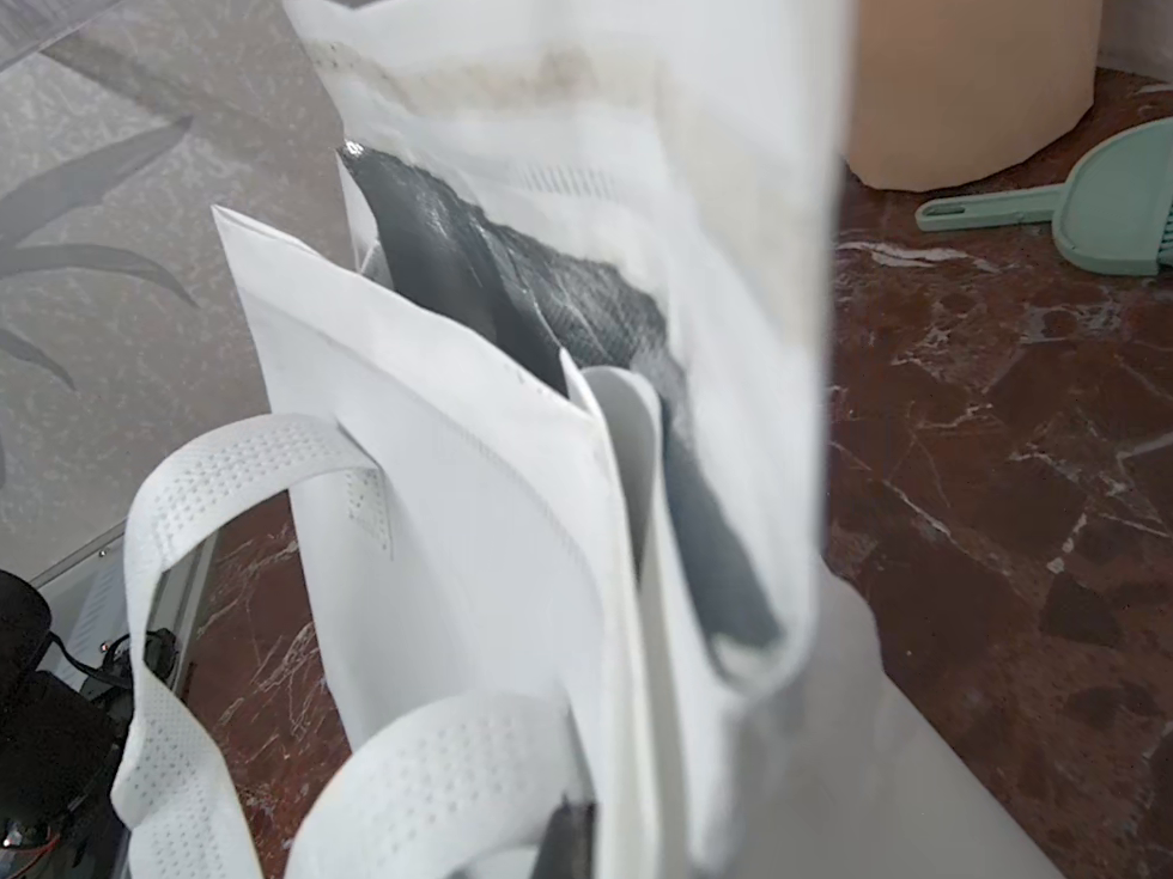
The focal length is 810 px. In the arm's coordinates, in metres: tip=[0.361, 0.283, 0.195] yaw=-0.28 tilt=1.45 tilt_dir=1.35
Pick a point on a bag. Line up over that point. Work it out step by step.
Bag: pixel (681, 689)
Spot straight below the gripper: (609, 839)
Gap right in the image: about 0.020 m
Gap up in the image: about -0.005 m, after correcting for the viewing angle (in raw pixels, the point is above the landing spot)
Image right, in the arm's axes = (cos(yaw), sin(yaw)) = (cos(-0.28), sin(-0.28)) = (0.961, -0.276)
Image up, in the arm's axes = (-sin(yaw), cos(yaw)) = (0.276, 0.961)
Move = gap right * image right + gap up * image up = 0.020 * (0.961, -0.276) + (-0.005) * (0.276, 0.961) = (0.018, -0.010) m
Goal = tip + move = (0.361, 0.283) + (0.018, -0.010) = (0.379, 0.273) m
Length of the move = sqrt(0.018^2 + (-0.010)^2) = 0.021 m
Already lined up (within 0.02 m)? 0.021 >= 0.02, so no
